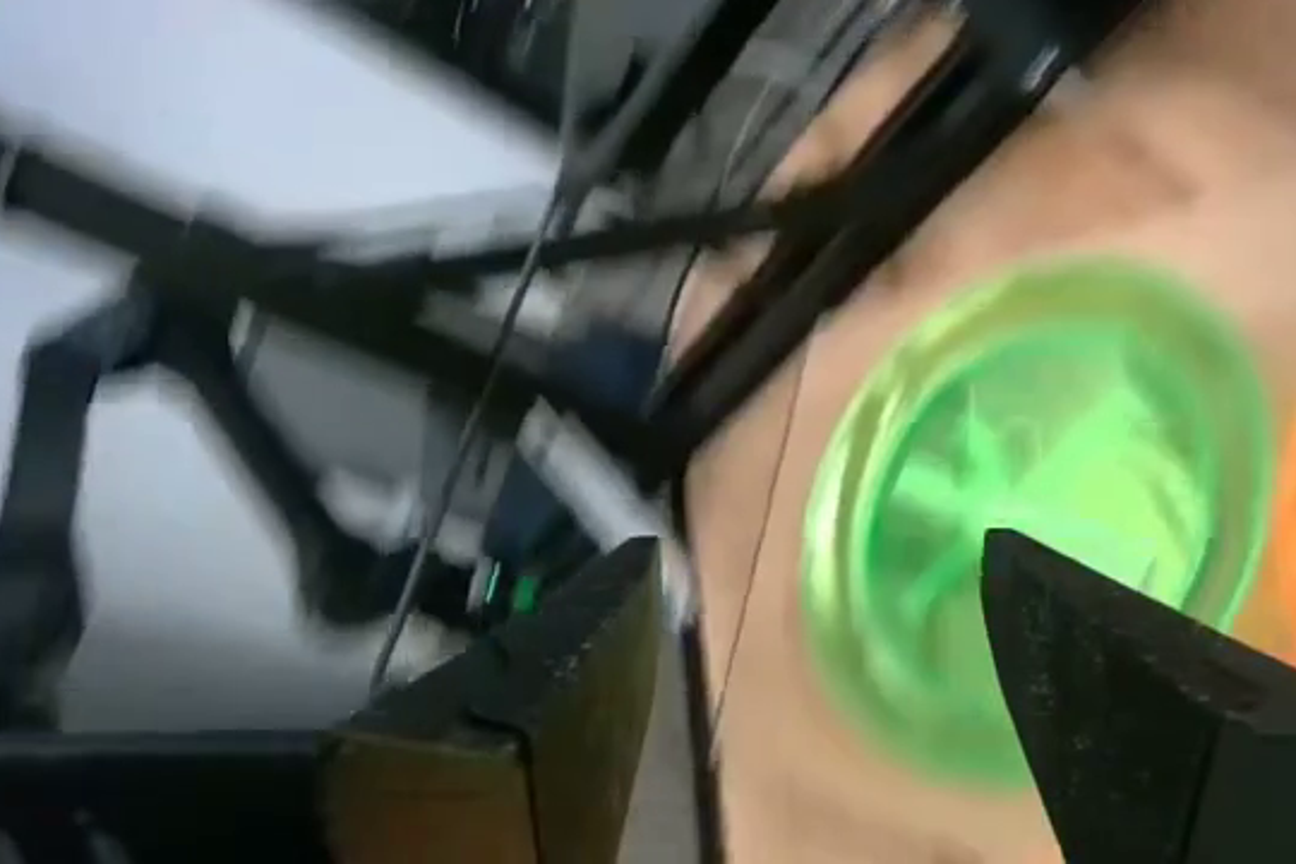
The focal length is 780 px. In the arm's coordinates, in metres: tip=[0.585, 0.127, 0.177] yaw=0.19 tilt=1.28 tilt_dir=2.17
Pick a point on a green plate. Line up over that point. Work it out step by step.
Green plate: at (1057, 418)
Going straight down, the gripper lands at: (1258, 753)
Offset right in the image ≈ -0.013 m
Offset up in the image ≈ 0.101 m
Image right, in the arm's axes = (cos(yaw), sin(yaw)) = (cos(0.19), sin(0.19)) = (0.982, 0.189)
Image up, in the arm's axes = (-sin(yaw), cos(yaw)) = (-0.189, 0.982)
Move = offset right · image right + offset up · image up = -0.013 · (0.982, 0.189) + 0.101 · (-0.189, 0.982) = (-0.032, 0.097) m
New position = tip + move = (0.585, 0.127) + (-0.032, 0.097) = (0.553, 0.224) m
Distance to move = √((-0.032)² + 0.097²) = 0.102 m
Already lined up (within 0.02 m)? 0.102 ≥ 0.02, so no
